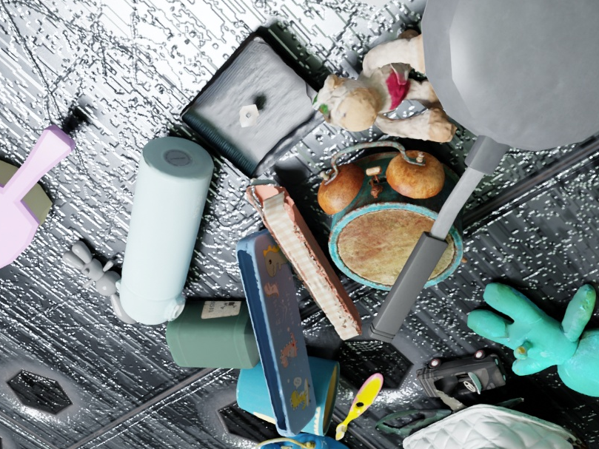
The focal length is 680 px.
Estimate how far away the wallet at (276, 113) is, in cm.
57.6
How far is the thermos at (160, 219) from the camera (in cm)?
66.8
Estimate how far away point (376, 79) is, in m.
0.479
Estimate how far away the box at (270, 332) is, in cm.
67.2
